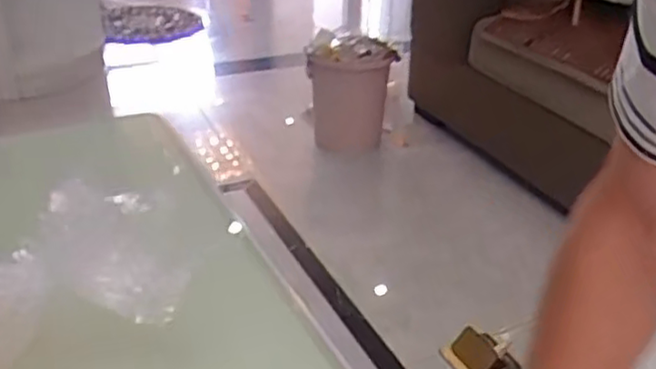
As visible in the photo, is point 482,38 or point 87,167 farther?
point 482,38

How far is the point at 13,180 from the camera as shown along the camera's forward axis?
3.735ft

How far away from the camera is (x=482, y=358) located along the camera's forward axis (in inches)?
49.12

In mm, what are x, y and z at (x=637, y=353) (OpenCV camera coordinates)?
(187, 102, 410)

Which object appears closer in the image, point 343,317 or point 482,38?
point 343,317

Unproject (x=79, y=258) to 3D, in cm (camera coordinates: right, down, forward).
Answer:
(-18.8, 5.6, 53.4)

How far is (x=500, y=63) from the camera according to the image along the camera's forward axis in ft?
5.247

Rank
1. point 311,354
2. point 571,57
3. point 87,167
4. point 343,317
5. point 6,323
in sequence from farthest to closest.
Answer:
1. point 571,57
2. point 343,317
3. point 87,167
4. point 311,354
5. point 6,323

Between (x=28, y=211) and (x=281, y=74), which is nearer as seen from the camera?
(x=28, y=211)

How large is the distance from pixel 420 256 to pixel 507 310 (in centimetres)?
23.3

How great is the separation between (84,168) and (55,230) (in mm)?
666

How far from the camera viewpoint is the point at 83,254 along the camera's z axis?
0.532 metres

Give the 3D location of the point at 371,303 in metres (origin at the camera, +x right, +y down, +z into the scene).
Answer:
(0.089, 0.243, 1.416)

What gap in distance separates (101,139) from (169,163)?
0.140 metres

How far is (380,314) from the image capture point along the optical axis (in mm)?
1412

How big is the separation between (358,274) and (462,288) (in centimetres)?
23.3

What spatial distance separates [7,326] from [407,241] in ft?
3.414

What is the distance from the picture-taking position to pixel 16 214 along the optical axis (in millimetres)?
1232

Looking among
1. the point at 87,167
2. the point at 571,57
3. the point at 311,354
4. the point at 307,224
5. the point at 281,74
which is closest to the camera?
the point at 311,354

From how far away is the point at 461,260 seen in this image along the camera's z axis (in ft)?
5.006

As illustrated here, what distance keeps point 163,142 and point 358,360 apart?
1.715ft

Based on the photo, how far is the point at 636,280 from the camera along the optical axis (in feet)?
1.303

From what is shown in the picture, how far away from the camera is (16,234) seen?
1282mm
